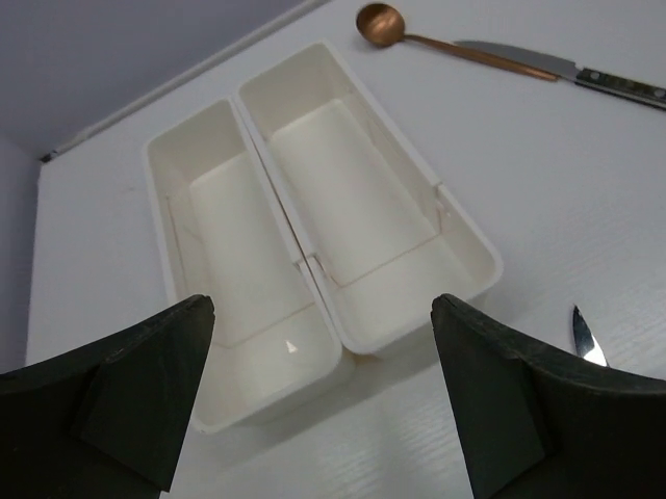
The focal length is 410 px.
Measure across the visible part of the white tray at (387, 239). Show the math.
True size ~ 9.5 cm
Opposite edges: (294, 233), (421, 158)
Size in the image = sqrt((421 - 294)**2 + (233 - 158)**2) = 147 px
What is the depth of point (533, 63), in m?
0.342
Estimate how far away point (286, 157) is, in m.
0.382
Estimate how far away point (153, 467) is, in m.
0.103
